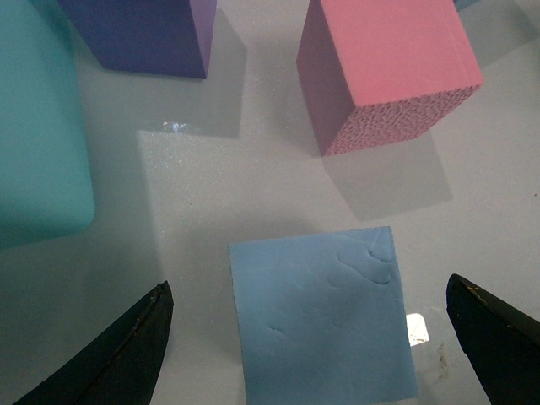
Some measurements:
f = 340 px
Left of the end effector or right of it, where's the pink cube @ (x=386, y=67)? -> right
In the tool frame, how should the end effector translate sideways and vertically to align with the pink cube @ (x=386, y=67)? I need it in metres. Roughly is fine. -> right: 0.04 m, up: 0.05 m
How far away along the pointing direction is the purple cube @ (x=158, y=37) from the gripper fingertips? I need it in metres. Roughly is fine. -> 0.10 m
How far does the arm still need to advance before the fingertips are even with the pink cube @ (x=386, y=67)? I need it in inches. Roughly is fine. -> 3 in
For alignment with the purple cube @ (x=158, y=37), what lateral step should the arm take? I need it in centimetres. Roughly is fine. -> left: 6 cm
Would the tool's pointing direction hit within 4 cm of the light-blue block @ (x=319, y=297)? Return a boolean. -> true
